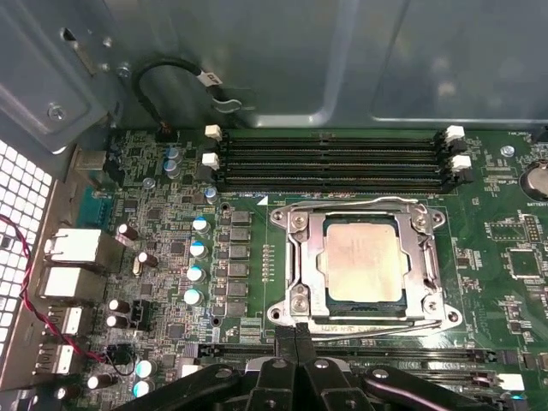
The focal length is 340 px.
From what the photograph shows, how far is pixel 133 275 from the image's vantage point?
0.192 meters

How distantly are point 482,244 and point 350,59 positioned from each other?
12.8 cm

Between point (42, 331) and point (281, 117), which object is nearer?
point (42, 331)

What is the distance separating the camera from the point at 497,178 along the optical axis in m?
0.209

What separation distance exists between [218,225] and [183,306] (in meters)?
0.050

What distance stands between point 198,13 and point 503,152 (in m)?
0.198

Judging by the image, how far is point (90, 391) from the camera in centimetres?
17.1

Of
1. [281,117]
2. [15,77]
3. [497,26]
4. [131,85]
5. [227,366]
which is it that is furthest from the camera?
[281,117]

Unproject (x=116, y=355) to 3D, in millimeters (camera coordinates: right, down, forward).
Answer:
(-76, 72, 165)

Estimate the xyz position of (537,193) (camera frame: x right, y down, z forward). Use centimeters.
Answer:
(15.7, -0.9, 19.9)

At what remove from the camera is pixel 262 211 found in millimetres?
205

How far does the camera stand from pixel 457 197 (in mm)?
205

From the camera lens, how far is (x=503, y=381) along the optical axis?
0.153 metres

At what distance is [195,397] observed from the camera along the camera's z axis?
9.2 cm

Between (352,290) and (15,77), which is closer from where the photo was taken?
(15,77)

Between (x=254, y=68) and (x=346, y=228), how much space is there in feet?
0.331

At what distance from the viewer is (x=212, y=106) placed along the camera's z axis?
0.688ft
